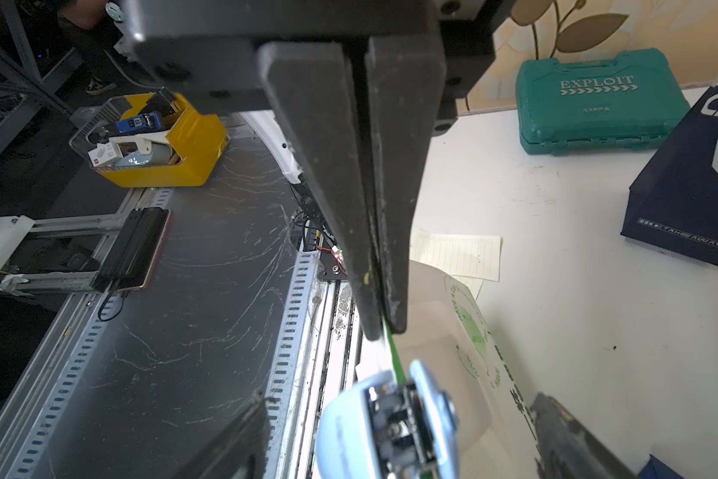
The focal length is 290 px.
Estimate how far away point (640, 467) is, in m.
0.309
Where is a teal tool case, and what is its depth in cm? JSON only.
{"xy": [607, 103], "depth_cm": 47.3}
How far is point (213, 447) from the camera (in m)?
0.073
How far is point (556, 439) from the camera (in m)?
0.086
